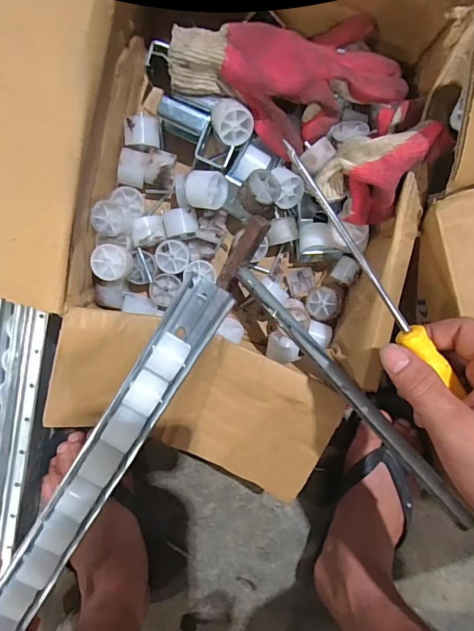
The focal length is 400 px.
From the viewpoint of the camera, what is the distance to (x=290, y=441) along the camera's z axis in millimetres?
372

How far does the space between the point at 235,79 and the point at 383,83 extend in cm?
13.4

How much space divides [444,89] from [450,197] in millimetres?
88

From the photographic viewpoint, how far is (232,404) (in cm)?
38.1

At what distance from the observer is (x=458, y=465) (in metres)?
0.213

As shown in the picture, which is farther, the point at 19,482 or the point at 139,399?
the point at 19,482

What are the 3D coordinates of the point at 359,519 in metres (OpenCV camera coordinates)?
(0.128, 0.214, 0.420)

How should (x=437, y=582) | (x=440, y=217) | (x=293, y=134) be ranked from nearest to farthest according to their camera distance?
1. (x=440, y=217)
2. (x=293, y=134)
3. (x=437, y=582)

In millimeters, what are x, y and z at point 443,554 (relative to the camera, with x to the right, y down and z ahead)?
(262, 305, 508)

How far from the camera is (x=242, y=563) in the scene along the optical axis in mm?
487

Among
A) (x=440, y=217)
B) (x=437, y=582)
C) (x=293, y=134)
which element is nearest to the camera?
(x=440, y=217)

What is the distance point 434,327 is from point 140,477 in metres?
0.366

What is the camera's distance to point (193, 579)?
1.596 ft

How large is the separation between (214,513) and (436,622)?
1.052 ft

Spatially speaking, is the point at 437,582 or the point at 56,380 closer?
the point at 56,380

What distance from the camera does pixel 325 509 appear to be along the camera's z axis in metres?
0.479

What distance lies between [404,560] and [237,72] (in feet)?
1.883

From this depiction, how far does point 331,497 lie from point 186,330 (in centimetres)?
27.9

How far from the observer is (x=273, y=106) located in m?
0.367

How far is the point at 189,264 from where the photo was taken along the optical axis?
0.418 meters

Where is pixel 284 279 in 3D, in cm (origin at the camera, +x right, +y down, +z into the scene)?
(5.3, -4.0, 44.5)

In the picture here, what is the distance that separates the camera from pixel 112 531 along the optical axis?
0.419 metres
